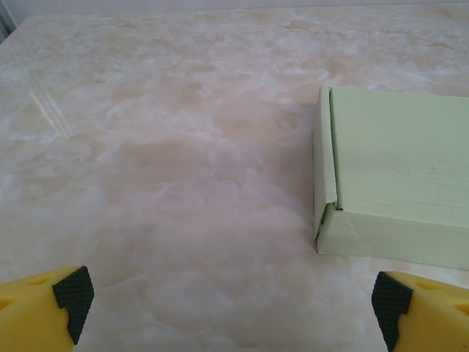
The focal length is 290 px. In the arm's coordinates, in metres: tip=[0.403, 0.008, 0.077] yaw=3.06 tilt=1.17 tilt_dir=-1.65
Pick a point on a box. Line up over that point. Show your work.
Box: at (391, 150)
Spot straight below the gripper: (231, 333)
Gap right in the image ≈ 0.091 m
Gap up in the image ≈ 0.083 m
Image right, in the arm's axes = (cos(yaw), sin(yaw)) = (cos(3.06), sin(3.06)) = (-0.997, 0.082)
Image up, in the arm's axes = (-sin(yaw), cos(yaw)) = (-0.082, -0.997)
Move = gap right × image right + gap up × image up = 0.091 × (-0.997, 0.082) + 0.083 × (-0.082, -0.997) = (-0.098, -0.075) m
Goal = tip + move = (0.403, 0.008) + (-0.098, -0.075) = (0.305, -0.067) m
Length of the move = √((-0.098)² + (-0.075)²) = 0.123 m
Lined up to begin with (within 0.02 m)? 0.123 ≥ 0.02, so no
